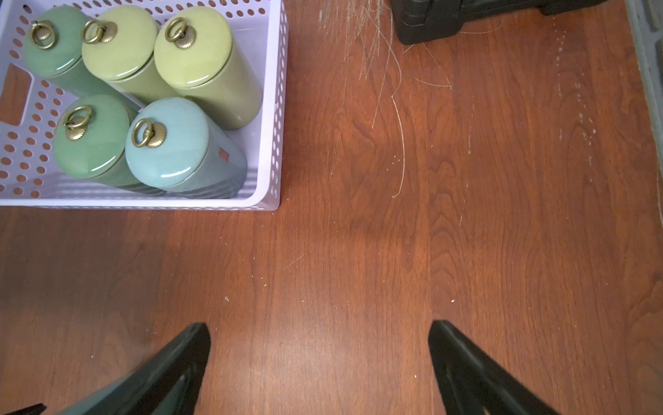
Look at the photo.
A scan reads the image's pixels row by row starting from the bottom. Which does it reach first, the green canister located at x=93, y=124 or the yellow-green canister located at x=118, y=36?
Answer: the green canister
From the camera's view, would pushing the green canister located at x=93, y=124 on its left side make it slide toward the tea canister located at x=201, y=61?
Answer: yes
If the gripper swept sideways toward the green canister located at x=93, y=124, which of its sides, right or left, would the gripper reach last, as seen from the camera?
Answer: left
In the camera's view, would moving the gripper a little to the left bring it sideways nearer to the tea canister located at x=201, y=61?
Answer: yes
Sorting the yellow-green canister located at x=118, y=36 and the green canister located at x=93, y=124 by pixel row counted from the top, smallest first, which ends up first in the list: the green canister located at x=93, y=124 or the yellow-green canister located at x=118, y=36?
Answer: the yellow-green canister
